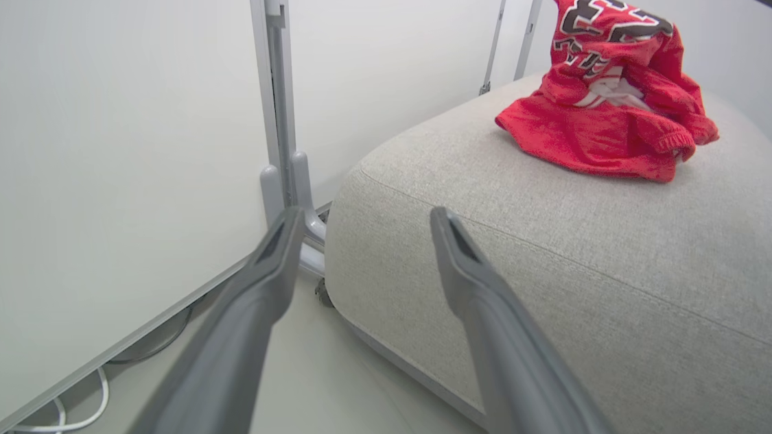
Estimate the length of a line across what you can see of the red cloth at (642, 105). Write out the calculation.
Real size ≈ 17.0 cm
Endpoints: (551, 67), (718, 137)
Apparent size = √((718 - 551)² + (137 - 67)²) = 181 px
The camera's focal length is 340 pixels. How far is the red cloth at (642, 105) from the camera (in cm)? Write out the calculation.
Depth = focal length · real size / apparent size = 340 · 17.0 / 181 = 31.9 cm
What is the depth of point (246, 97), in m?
0.527
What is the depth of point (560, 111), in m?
0.371
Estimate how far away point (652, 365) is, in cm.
24.3
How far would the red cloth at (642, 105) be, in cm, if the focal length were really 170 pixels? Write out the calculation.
Depth = focal length · real size / apparent size = 170 · 17.0 / 181 = 16.0 cm
